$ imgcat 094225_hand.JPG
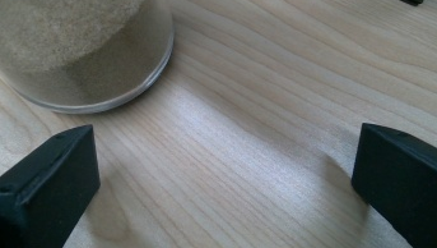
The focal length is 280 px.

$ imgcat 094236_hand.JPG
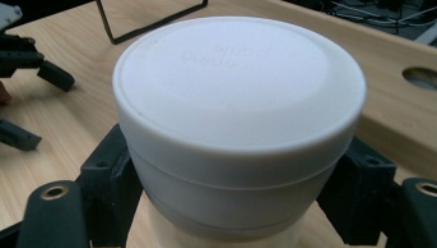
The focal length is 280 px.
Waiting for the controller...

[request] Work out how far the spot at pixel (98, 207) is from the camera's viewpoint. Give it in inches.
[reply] 3 inches
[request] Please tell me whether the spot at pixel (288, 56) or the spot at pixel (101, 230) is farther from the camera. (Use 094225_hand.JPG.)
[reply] the spot at pixel (288, 56)
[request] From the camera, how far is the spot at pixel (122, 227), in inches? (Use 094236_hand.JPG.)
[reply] 3 inches
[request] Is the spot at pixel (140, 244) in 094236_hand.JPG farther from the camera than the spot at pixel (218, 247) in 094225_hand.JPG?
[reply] yes
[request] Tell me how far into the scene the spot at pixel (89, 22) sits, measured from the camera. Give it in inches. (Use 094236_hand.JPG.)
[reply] 23 inches
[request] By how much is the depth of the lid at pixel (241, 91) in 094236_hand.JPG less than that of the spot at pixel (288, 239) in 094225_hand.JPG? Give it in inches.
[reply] 4 inches
